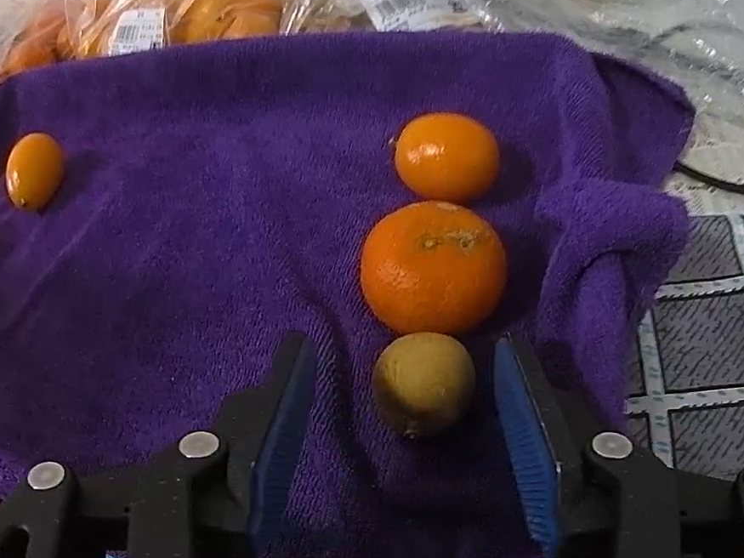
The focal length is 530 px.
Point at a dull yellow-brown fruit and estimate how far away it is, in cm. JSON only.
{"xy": [425, 372], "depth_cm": 12.0}
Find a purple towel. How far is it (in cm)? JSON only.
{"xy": [231, 176], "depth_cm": 21.1}
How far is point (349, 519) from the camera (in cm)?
11.6
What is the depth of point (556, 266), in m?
0.131
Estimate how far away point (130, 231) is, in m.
0.195
